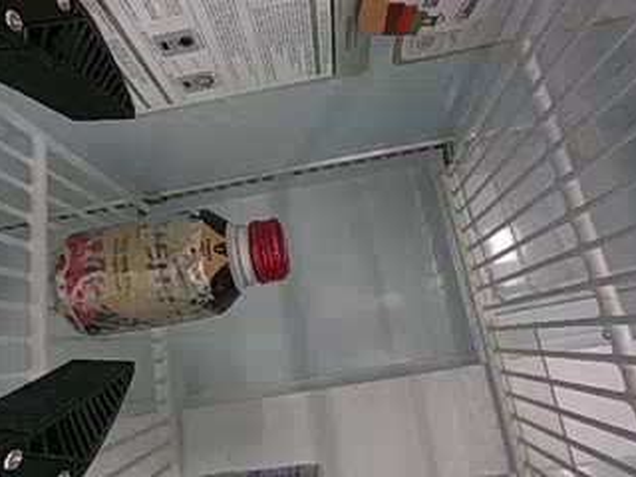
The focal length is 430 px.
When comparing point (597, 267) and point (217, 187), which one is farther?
point (217, 187)

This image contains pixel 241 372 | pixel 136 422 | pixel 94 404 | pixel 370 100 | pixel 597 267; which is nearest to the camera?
pixel 94 404

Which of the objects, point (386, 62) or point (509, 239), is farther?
point (509, 239)

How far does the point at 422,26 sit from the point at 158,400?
0.343 meters

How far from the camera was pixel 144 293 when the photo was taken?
228 mm

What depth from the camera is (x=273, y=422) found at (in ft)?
1.196

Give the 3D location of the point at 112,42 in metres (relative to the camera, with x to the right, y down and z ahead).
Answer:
(-0.101, -0.096, 0.204)

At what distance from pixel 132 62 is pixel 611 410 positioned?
0.416m

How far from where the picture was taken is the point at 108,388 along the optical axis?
143 millimetres

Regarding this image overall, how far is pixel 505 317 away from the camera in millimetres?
347

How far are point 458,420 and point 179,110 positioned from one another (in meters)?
0.317

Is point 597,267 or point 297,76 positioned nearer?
point 597,267

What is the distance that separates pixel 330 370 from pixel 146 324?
192 millimetres

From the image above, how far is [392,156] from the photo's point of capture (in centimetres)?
39.0

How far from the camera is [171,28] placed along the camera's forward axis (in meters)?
0.204

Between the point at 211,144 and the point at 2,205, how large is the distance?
0.146 meters

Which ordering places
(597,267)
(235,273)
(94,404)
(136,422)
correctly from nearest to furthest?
1. (94,404)
2. (597,267)
3. (235,273)
4. (136,422)

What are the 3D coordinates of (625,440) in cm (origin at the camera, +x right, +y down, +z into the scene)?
(23.2, 15.4, 34.0)

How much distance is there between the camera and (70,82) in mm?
137

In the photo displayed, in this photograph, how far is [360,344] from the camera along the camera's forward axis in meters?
0.389

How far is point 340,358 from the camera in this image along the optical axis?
0.387 metres

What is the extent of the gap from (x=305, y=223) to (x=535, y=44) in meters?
0.243

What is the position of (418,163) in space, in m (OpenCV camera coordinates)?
(0.093, -0.070, 0.411)
